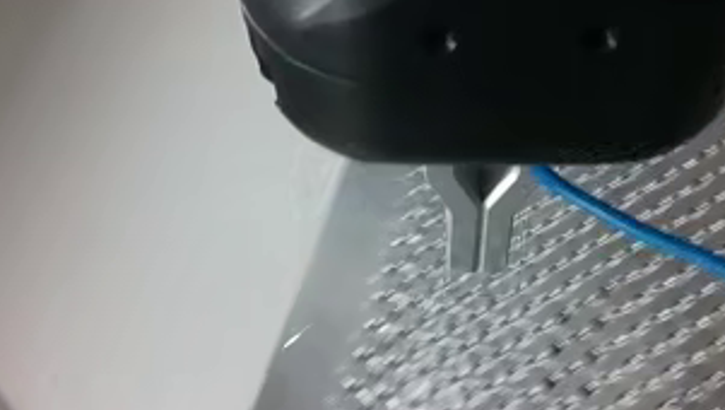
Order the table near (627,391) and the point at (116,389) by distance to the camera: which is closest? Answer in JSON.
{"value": "table near (627,391)"}
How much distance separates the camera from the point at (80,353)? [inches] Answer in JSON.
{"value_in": 20.3}
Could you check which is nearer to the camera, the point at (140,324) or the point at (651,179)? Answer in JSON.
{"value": "point at (651,179)"}
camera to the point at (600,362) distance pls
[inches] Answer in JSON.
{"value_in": 15.2}
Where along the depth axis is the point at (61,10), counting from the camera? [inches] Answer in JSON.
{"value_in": 28.7}
